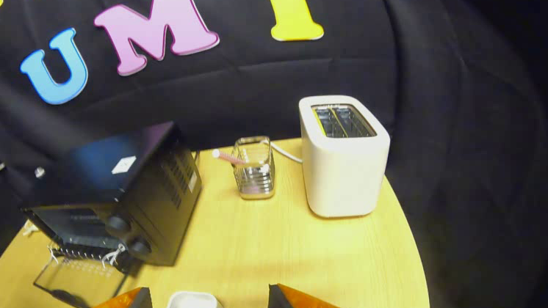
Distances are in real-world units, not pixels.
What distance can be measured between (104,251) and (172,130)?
0.289 m

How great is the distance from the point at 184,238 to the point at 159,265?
0.240ft

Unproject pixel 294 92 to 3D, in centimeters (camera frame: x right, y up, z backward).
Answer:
(7.1, 21.6, -72.3)

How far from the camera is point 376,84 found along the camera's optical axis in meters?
0.726

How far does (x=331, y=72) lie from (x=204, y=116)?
437mm

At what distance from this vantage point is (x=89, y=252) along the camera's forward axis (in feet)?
1.041

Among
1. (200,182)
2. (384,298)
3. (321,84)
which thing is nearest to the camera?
(384,298)

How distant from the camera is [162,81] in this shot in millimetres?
667

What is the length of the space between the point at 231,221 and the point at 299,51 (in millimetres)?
568

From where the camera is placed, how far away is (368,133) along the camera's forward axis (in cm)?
34.3

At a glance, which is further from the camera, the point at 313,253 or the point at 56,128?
the point at 56,128

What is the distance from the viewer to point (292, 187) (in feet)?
1.539

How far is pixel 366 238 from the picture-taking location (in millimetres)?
336

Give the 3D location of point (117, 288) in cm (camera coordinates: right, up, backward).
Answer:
(-24.8, -25.4, -27.4)

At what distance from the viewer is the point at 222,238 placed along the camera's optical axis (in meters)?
0.375

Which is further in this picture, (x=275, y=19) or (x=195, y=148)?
(x=195, y=148)

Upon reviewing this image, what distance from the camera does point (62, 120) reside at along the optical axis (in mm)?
681
